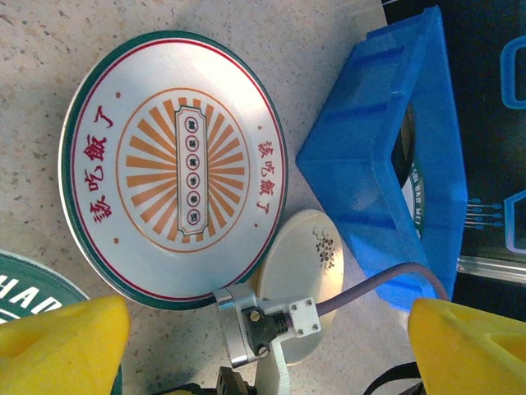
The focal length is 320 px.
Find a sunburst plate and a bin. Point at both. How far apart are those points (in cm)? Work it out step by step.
Sunburst plate: at (177, 164), depth ≈ 21.1 cm
Bin: at (386, 164), depth ≈ 25.0 cm
Gap across the image ≈ 15.4 cm
Depth gap = 25.0 - 21.1 = 3.9 cm
Total distance = √(gap across the image² + depth gap²) = √(15.4² + 3.9²) = 15.9 cm
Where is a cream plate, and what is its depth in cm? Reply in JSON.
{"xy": [308, 255], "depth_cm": 34.8}
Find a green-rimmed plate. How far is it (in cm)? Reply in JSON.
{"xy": [33, 284], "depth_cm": 14.7}
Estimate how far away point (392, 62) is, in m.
0.326
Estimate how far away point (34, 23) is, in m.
0.153
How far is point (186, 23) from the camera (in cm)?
21.9
